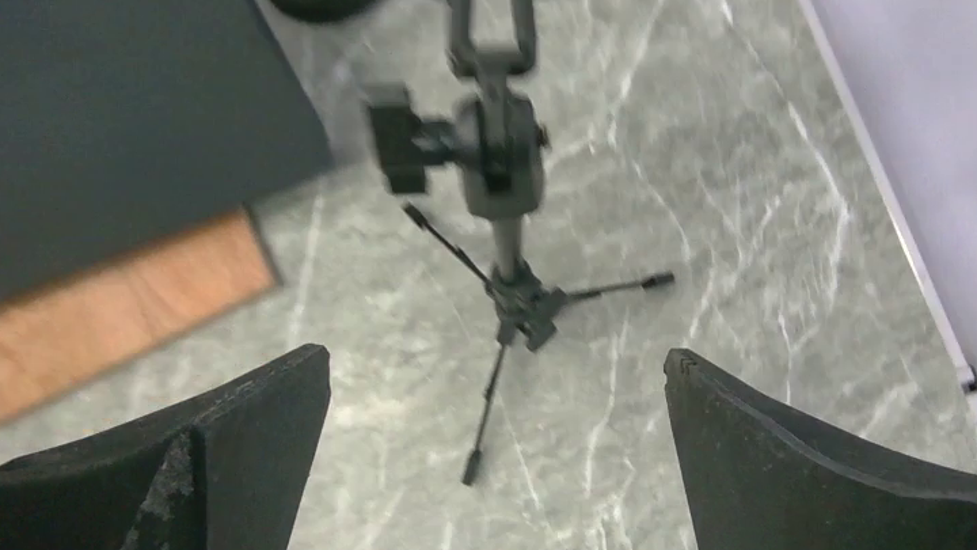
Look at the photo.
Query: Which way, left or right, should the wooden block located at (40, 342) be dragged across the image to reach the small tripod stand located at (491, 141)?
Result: Right.
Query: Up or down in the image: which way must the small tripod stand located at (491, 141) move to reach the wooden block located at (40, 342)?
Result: Down.
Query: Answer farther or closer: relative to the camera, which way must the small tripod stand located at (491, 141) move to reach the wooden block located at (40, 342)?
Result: Farther.
